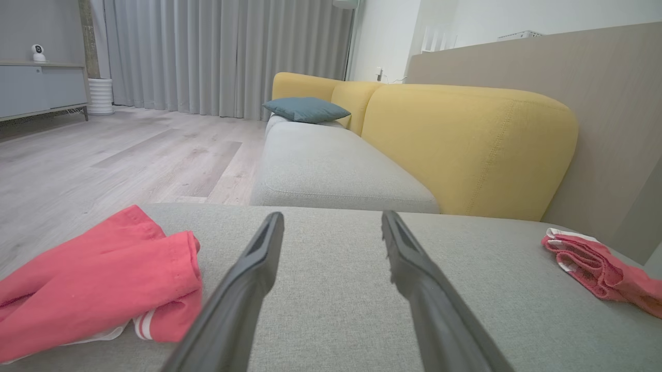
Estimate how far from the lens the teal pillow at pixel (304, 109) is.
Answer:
About 166.7 centimeters.
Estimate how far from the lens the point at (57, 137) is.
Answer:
About 173.9 centimeters.
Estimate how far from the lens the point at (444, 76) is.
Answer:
About 138.3 centimeters.
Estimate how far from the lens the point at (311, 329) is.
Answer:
About 24.8 centimeters.
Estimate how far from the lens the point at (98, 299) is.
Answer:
About 19.0 centimeters.
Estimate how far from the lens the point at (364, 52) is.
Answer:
About 276.0 centimeters.
